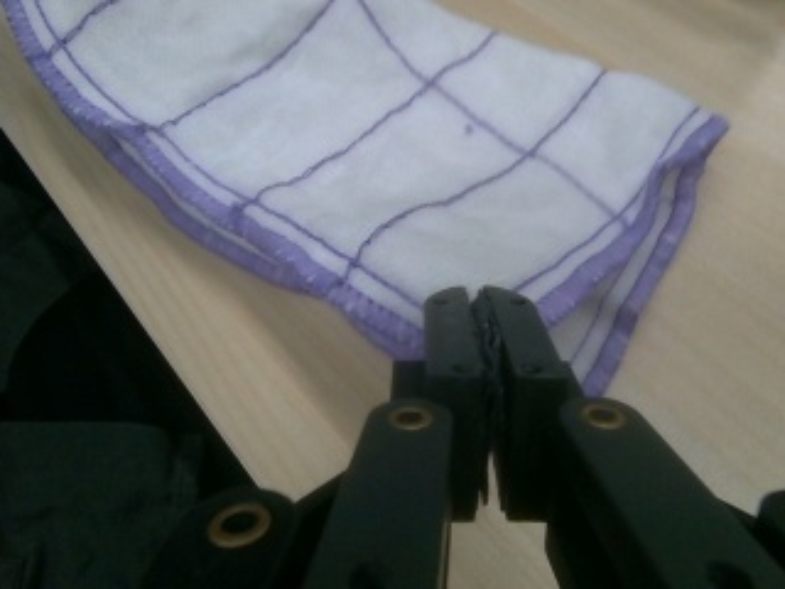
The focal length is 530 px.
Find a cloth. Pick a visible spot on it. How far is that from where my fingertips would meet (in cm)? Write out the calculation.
Where the fingertips would meet: pixel (465, 335), depth ≈ 11.2 cm
Cloth: pixel (396, 155), depth ≈ 18.0 cm
Forward = object depth - fingertip depth = 18.0 - 11.2 = 6.8 cm
Right of the fingertips ≈ -1.8 cm
Down from the fingertips ≈ -5.6 cm
Distance = √(forward² + right² + down²) = √(6.8² + (-1.8)² + (-5.6)²) = 9.0 cm
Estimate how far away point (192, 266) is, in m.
0.18
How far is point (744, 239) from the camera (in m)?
0.17
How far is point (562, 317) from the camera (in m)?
0.15
